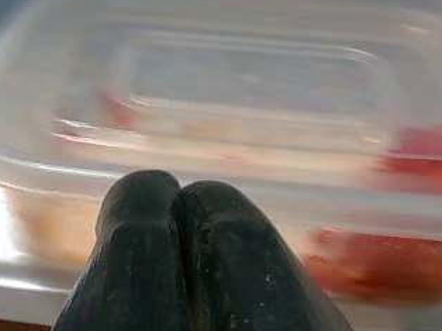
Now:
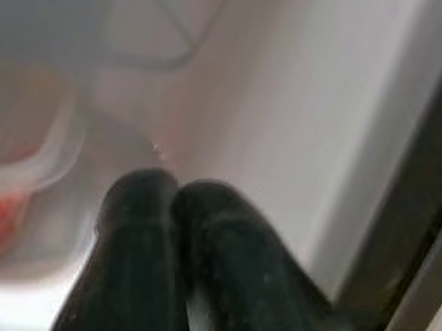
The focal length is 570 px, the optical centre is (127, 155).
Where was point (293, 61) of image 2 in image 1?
out of view
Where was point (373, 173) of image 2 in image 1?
out of view
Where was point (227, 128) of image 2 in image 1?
out of view
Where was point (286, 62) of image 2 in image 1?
out of view
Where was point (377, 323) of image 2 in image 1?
out of view
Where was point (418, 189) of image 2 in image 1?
out of view
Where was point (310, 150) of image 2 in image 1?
out of view
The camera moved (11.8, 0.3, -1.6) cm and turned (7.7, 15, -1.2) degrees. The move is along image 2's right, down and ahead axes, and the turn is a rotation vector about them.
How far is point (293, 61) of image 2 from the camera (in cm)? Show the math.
In image 1: out of view, so can't triangulate
Depth by eye ≈ 20.7 cm
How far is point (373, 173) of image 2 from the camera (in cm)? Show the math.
In image 1: out of view, so can't triangulate
Depth by eye ≈ 16.4 cm
